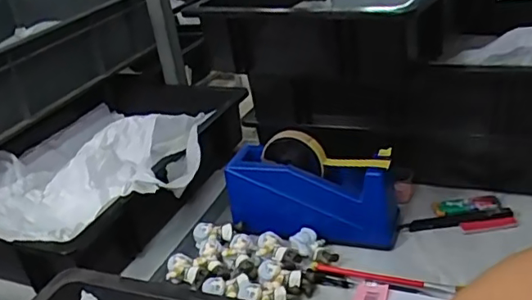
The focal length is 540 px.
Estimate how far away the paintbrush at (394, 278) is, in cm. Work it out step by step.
Edges: (311, 266), (456, 291)
True span across the view ~ 15.8 cm
Apparent span = sqrt((456 - 311)**2 + (291 - 266)**2) = 147 px
Distance from the camera = focal length * true span / apparent span = 540 * 15.8 / 147 = 58.0 cm
